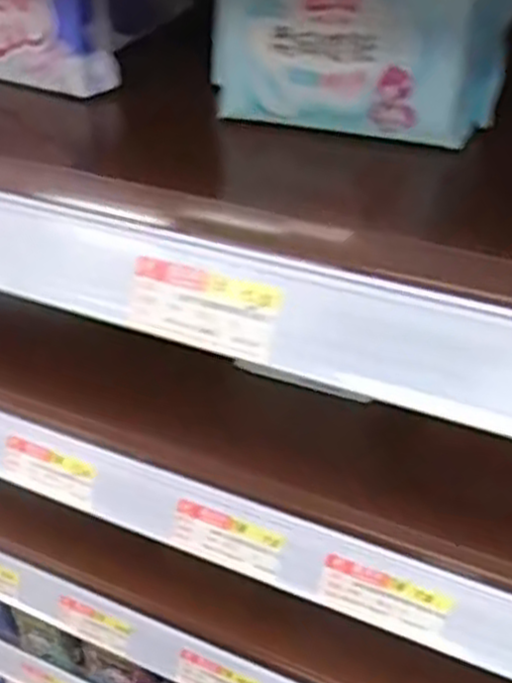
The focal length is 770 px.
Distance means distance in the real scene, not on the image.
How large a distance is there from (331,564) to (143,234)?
190 millimetres

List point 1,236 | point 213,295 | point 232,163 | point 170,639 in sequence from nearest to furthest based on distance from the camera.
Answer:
point 213,295
point 1,236
point 232,163
point 170,639

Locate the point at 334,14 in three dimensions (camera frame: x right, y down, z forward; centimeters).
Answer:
(3.0, -13.1, 36.5)

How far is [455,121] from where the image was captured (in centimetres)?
37.7

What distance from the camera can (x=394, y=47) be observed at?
0.36m

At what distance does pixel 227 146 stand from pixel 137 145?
0.171ft

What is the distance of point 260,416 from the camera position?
1.574 ft

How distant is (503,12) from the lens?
36.1cm

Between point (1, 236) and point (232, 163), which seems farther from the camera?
point (232, 163)

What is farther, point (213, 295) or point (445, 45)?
point (445, 45)

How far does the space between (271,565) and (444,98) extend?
231mm

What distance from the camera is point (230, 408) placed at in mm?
487

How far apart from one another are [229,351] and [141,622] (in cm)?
31.0

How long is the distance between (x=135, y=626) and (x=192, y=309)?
1.058 feet

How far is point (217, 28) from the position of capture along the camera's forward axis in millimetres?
401

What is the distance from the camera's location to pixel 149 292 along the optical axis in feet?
1.08

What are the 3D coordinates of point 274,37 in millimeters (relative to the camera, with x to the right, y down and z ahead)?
(5, -128, 375)

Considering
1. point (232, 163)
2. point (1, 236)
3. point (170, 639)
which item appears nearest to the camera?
point (1, 236)

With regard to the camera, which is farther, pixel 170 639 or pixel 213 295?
pixel 170 639

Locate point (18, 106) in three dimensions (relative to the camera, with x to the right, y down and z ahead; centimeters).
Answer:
(-13.3, -12.7, 45.0)

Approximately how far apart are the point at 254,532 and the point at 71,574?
233 mm

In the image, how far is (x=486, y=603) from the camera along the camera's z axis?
37.1 cm

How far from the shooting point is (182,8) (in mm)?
500
